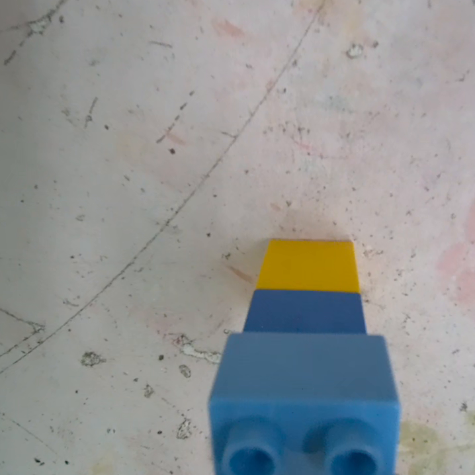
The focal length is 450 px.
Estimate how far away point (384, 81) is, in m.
0.146
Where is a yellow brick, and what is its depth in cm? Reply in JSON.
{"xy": [315, 266], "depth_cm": 15.0}
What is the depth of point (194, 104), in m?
0.151
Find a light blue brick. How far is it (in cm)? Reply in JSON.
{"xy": [306, 409], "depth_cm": 7.3}
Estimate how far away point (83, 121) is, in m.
0.155
